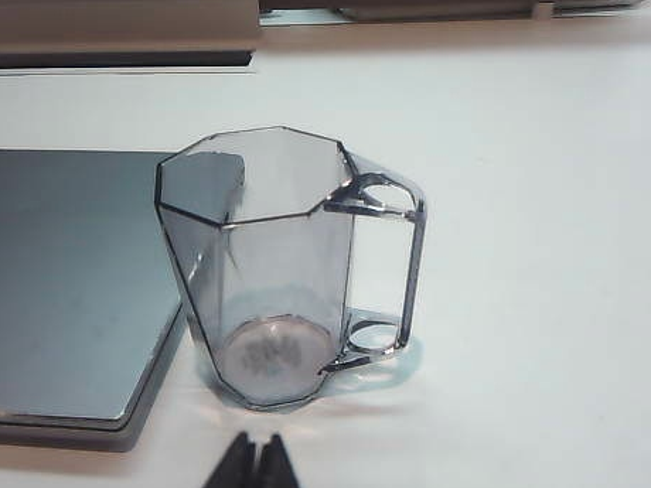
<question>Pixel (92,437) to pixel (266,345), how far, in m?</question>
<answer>about 0.079 m</answer>
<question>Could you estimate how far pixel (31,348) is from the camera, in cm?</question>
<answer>about 29.4 cm</answer>
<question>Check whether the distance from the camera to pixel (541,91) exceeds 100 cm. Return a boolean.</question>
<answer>false</answer>
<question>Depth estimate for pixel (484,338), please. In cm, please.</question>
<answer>about 31.7 cm</answer>
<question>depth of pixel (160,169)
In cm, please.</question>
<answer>about 25.4 cm</answer>
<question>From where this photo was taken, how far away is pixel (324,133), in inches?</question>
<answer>about 20.1 in</answer>
